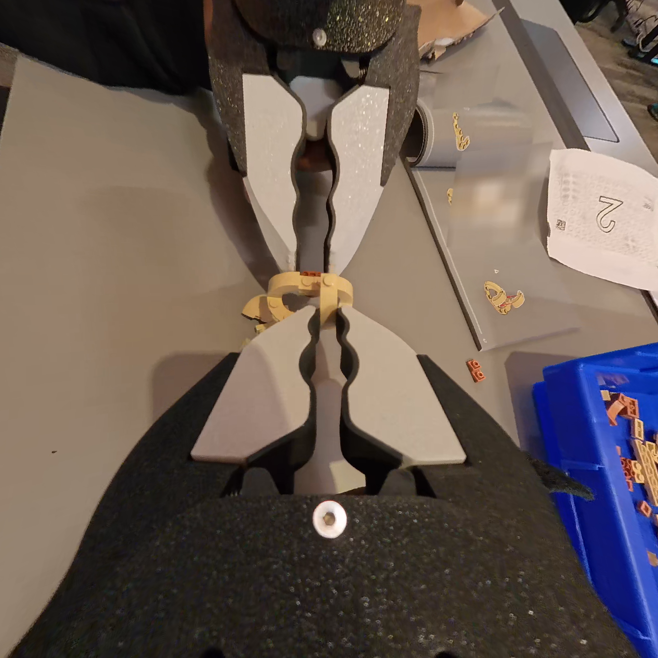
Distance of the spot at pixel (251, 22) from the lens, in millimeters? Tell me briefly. The camera is separated from the spot at pixel (251, 22) by 112 mm.
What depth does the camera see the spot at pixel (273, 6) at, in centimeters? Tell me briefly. In camera coordinates, the spot at pixel (273, 6) has a depth of 11.2 cm.
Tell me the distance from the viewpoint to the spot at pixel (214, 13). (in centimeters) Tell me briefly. The camera sees the spot at pixel (214, 13) at a depth of 11.4 cm.
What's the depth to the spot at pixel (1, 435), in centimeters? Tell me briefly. The depth of the spot at pixel (1, 435) is 13.5 cm.
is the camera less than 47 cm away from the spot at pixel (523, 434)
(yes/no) yes
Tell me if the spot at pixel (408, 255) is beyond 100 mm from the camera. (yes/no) yes
